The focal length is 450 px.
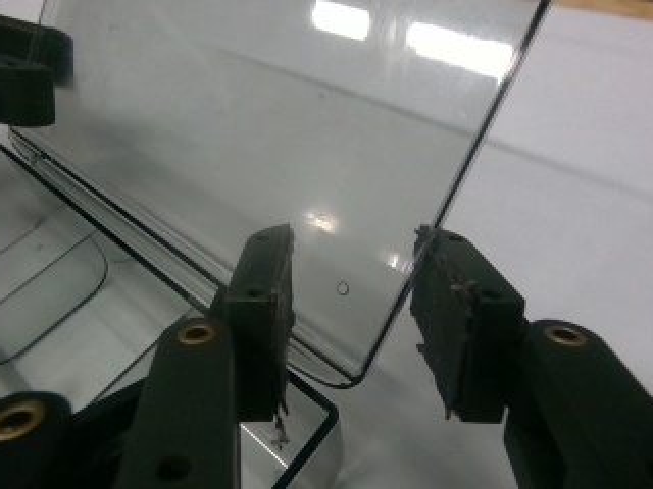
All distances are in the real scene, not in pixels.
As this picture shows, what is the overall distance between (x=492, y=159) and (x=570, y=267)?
6.3 centimetres

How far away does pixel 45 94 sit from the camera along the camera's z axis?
0.519 feet

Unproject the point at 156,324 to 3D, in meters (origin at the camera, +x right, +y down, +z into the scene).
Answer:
(-0.064, 0.030, 0.164)

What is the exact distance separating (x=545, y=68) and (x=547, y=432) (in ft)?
0.785

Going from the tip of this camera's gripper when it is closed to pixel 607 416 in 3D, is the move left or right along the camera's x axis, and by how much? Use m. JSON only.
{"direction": "right", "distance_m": 0.029}

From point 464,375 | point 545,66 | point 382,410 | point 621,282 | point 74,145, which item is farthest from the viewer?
point 545,66

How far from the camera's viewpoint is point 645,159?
7.69 inches

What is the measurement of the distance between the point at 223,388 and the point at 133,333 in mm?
121

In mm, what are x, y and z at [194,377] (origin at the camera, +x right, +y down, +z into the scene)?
(-18, 18, 60)

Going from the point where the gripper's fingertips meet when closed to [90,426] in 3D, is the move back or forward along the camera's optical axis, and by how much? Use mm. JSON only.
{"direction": "back", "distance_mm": 52}

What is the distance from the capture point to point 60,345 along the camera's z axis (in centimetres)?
16.2

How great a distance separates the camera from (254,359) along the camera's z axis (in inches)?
2.94

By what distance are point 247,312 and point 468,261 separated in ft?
0.139

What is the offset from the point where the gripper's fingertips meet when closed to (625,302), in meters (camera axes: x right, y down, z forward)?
(0.097, 0.013, 0.041)

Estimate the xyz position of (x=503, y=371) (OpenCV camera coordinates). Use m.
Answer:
(0.029, 0.021, 0.075)

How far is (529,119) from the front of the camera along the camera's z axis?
8.67 inches

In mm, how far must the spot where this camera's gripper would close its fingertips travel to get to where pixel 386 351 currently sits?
51

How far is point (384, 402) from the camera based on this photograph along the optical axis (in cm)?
14.0

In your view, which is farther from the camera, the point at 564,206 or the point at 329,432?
the point at 564,206

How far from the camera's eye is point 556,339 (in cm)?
7.0

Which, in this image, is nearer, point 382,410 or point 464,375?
point 464,375

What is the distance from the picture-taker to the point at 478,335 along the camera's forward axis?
73mm

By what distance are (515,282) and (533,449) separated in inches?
4.16

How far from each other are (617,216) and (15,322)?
241 mm

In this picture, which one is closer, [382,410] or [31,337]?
[382,410]

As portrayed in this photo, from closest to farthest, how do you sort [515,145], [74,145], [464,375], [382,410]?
[464,375] < [382,410] < [74,145] < [515,145]

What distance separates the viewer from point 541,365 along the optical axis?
65 mm
